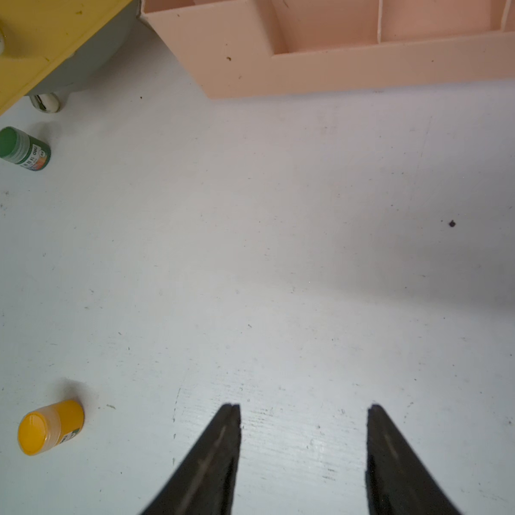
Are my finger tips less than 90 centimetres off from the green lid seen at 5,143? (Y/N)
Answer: Y
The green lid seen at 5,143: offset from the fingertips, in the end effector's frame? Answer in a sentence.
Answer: You'd move 30.5 centimetres to the left, 5.1 centimetres up and 25.1 centimetres forward.
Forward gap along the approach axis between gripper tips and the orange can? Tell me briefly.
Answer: About 9.5 centimetres, forward only.
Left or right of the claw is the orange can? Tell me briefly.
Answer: Confirmed: left.
